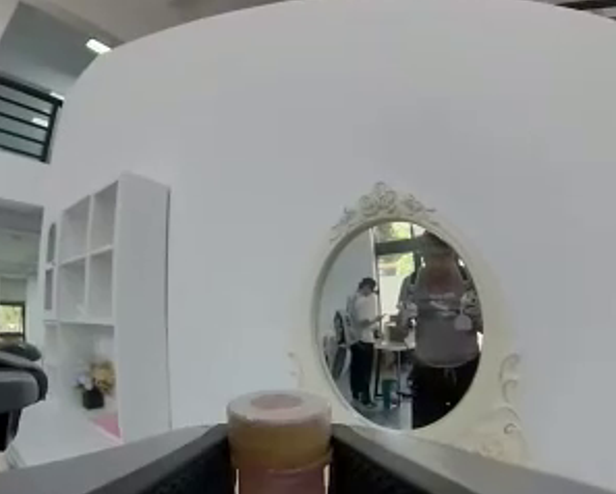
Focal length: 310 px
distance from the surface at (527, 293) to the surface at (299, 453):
80 centimetres
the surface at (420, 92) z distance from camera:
89 centimetres
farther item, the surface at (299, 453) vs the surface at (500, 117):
the surface at (500, 117)
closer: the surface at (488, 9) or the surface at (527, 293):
the surface at (527, 293)
